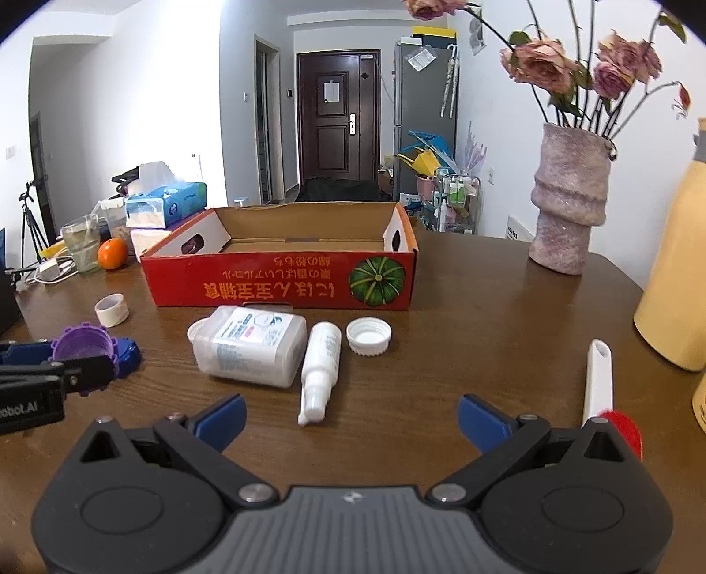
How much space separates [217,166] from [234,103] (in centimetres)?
67.2

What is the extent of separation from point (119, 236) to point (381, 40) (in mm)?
4604

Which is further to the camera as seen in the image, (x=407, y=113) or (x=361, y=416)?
(x=407, y=113)

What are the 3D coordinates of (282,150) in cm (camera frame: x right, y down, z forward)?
(-90.6, -210.8, 367.6)

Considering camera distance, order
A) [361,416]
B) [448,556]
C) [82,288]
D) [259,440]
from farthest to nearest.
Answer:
[82,288] → [361,416] → [259,440] → [448,556]

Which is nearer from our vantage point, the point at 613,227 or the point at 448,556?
the point at 448,556

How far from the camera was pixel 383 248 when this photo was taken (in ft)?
1.713

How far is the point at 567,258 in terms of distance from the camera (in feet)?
1.478

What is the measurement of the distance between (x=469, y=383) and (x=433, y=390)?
3.4cm

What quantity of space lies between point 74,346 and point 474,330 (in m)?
0.364

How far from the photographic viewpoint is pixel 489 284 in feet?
1.395

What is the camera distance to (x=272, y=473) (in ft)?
0.645

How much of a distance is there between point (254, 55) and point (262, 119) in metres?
0.813

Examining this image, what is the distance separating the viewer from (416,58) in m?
2.166

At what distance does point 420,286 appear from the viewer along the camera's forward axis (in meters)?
0.415

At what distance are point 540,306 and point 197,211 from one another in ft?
1.946

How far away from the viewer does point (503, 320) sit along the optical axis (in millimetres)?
349

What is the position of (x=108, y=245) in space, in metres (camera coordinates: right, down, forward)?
(-0.456, -0.136, 0.474)

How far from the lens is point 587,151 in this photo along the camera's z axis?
344 millimetres

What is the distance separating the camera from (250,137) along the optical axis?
9.513 feet

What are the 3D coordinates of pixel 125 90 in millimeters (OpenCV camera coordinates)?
(-2208, -2204, 1995)

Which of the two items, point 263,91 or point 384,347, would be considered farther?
point 263,91

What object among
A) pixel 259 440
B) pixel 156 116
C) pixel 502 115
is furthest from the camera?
pixel 156 116
